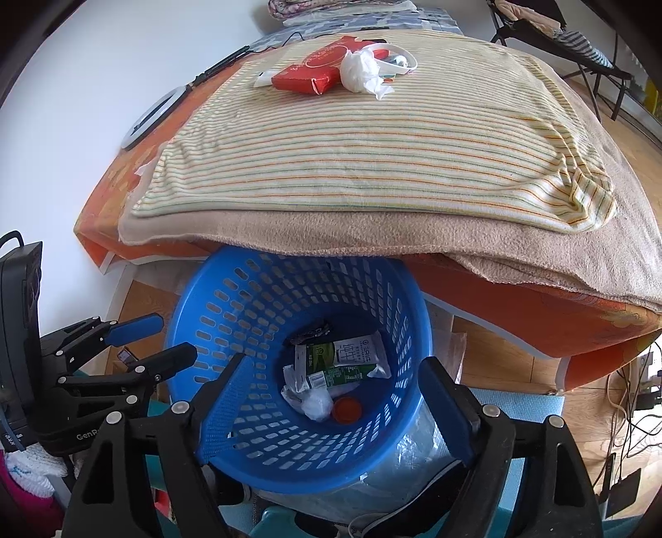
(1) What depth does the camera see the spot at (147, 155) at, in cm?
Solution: 34.3 cm
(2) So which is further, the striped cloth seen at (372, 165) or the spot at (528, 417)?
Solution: the spot at (528, 417)
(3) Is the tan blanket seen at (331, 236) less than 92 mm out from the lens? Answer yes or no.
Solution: no
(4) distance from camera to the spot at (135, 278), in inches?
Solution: 26.9 in
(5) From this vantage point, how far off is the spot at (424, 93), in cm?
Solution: 18.6 cm
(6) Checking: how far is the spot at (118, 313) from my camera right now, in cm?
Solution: 64.4 cm
